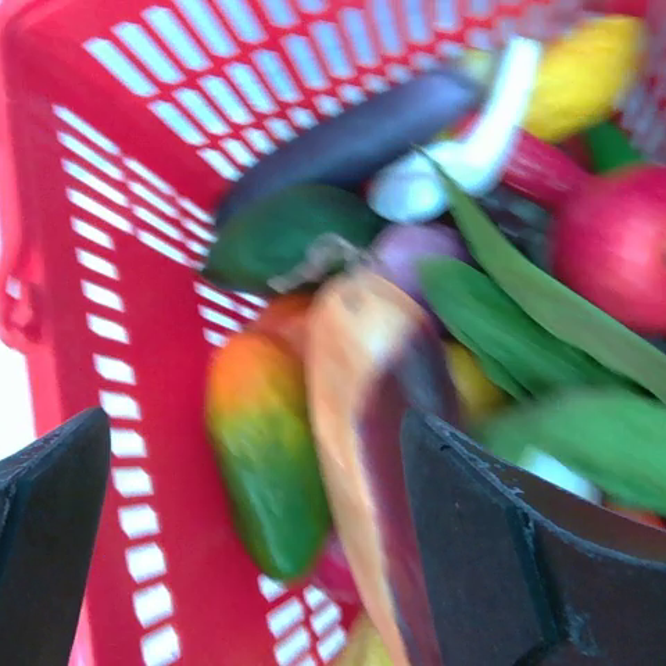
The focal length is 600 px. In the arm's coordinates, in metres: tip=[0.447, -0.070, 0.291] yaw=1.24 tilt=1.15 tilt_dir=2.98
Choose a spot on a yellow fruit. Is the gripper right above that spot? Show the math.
Yellow fruit: at (482, 398)
Going straight down, the gripper lands at: (355, 449)
Error right in the image ≈ 0.051 m
Error up in the image ≈ 0.023 m
Image right, in the arm's axes = (cos(yaw), sin(yaw)) = (cos(1.24), sin(1.24)) = (0.325, 0.946)
Image up, in the arm's axes = (-sin(yaw), cos(yaw)) = (-0.946, 0.325)
Move = error right × image right + error up × image up = 0.051 × (0.325, 0.946) + 0.023 × (-0.946, 0.325) = (-0.005, 0.056) m
Target = tip + move = (0.447, -0.070) + (-0.005, 0.056) = (0.442, -0.014) m
Length of the move = √((-0.005)² + 0.056²) = 0.056 m
Lined up (within 0.02 m)? 0.056 ≥ 0.02, so no
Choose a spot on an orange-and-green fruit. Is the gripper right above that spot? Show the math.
Orange-and-green fruit: at (257, 403)
Going straight down, the gripper lands at: (355, 449)
Error right in the image ≈ -0.046 m
Error up in the image ≈ 0.022 m
Image right, in the arm's axes = (cos(yaw), sin(yaw)) = (cos(1.24), sin(1.24)) = (0.325, 0.946)
Image up, in the arm's axes = (-sin(yaw), cos(yaw)) = (-0.946, 0.325)
Move = error right × image right + error up × image up = -0.046 × (0.325, 0.946) + 0.022 × (-0.946, 0.325) = (-0.036, -0.036) m
Target = tip + move = (0.447, -0.070) + (-0.036, -0.036) = (0.411, -0.106) m
Length of the move = √((-0.036)² + (-0.036)²) = 0.051 m
Lined up (within 0.02 m)? 0.051 ≥ 0.02, so no
